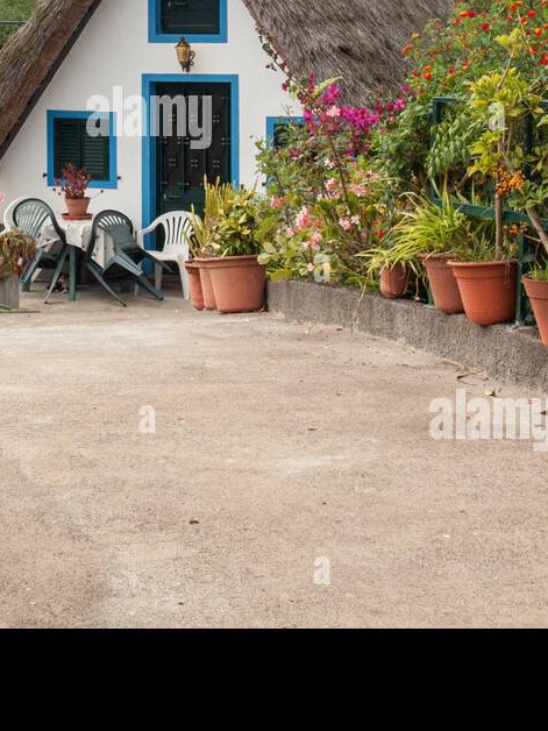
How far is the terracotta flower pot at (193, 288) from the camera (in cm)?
1267.2
